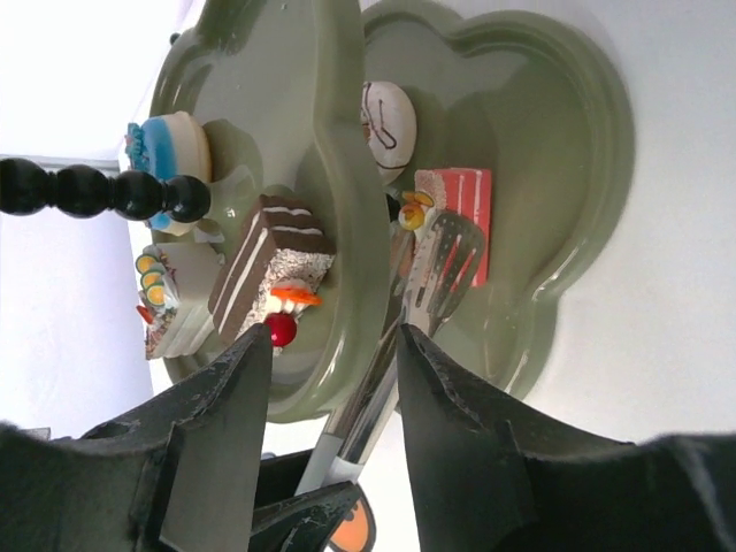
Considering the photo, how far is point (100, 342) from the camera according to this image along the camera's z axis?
860mm

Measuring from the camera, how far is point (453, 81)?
0.975 ft

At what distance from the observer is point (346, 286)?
169 millimetres

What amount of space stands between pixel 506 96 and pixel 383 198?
0.138 meters

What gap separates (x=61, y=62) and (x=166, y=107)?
1.617 ft

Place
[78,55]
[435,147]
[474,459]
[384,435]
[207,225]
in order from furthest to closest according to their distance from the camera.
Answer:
[78,55]
[384,435]
[435,147]
[207,225]
[474,459]

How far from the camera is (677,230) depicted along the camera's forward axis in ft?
0.712

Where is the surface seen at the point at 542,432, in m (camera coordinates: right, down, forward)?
(0.024, 0.022, 0.071)

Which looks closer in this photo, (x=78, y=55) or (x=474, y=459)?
(x=474, y=459)

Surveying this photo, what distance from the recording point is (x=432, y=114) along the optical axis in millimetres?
311

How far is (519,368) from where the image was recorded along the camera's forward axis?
268 millimetres

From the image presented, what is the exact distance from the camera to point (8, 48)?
59.4 cm

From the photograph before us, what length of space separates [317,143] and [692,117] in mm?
156

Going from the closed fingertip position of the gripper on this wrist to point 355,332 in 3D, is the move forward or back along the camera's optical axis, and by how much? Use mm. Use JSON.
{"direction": "forward", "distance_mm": 23}

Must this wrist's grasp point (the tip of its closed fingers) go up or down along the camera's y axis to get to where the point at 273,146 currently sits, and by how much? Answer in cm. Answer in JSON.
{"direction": "up", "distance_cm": 7.4}

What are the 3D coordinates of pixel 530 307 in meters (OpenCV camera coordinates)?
(0.083, 0.016, 0.260)

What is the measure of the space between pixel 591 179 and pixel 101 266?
89.1 cm

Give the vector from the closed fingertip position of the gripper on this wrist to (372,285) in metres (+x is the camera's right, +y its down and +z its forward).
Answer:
(0.011, -0.014, 0.020)

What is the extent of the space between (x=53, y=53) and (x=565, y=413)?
0.726 metres

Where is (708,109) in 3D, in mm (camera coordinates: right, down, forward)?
(137, -67, 206)

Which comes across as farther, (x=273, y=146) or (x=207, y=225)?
(x=207, y=225)

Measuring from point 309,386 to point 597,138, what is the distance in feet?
0.558

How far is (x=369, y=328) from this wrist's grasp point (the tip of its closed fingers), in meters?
0.027

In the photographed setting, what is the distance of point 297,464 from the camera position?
277 mm

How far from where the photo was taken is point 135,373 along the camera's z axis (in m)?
0.882

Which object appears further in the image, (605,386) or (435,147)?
(435,147)

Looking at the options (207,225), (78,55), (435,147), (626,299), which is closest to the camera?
(626,299)
